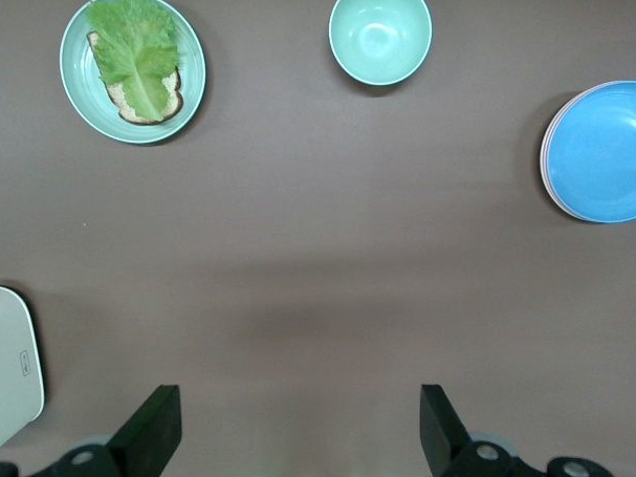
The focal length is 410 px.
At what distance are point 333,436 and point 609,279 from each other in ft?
1.686

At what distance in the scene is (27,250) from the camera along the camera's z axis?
63.0 centimetres

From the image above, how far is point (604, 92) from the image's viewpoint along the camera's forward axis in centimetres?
56.5

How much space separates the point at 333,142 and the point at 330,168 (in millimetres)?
38

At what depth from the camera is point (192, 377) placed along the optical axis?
0.663m

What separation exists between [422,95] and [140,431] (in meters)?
0.572

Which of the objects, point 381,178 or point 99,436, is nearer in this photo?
point 381,178

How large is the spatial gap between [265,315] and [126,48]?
1.394ft

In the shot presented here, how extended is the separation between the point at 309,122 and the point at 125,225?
1.050 ft

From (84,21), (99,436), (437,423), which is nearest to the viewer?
(437,423)

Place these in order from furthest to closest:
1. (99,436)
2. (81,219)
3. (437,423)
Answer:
(99,436)
(81,219)
(437,423)

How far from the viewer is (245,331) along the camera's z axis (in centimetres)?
64.7

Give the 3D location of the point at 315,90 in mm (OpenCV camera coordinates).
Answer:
(-3, -213, 585)

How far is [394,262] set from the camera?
62.6 cm

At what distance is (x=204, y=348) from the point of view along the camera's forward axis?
0.653 metres

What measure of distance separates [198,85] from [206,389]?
0.472m

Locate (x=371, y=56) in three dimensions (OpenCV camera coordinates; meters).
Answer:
(0.075, -0.256, 0.568)

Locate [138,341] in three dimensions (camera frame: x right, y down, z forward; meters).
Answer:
(-0.287, 0.165, 0.653)

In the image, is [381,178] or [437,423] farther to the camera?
[381,178]

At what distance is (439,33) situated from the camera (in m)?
0.569

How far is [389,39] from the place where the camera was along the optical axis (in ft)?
1.847

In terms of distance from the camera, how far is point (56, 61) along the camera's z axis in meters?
0.583

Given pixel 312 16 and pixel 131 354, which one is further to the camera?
pixel 131 354
